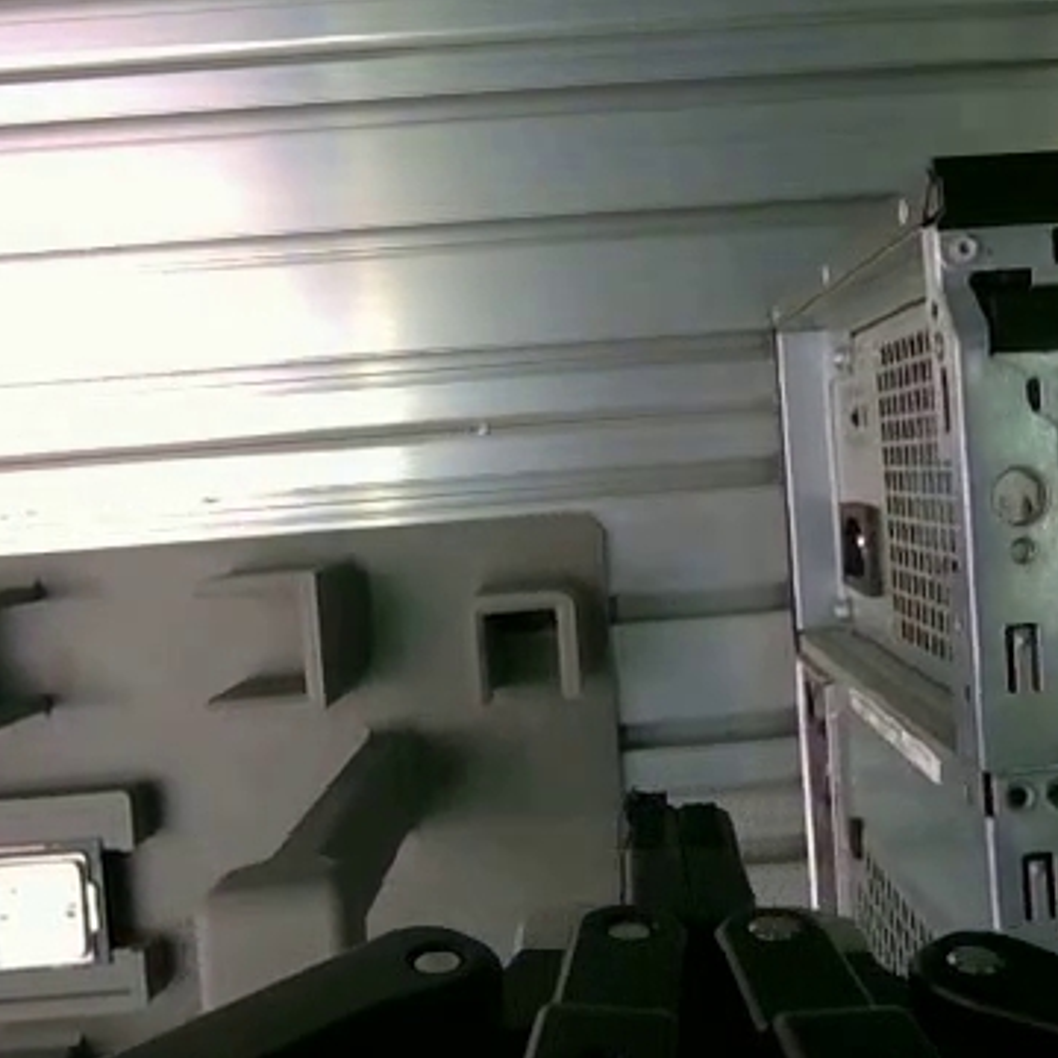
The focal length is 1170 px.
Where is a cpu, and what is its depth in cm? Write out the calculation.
Position in the image: (39, 909)
Endpoints: (41, 847), (41, 968)
Size in the image = 968 - 847 = 121 px
Real size ~ 3.6 cm
Distance from the camera = focal length * real size / size in the image = 1170 * 3.6 / 121 = 34.8 cm
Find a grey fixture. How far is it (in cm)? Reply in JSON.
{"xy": [430, 639], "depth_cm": 35.6}
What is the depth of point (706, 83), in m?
0.36
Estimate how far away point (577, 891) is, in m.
0.36
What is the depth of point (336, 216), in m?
0.36
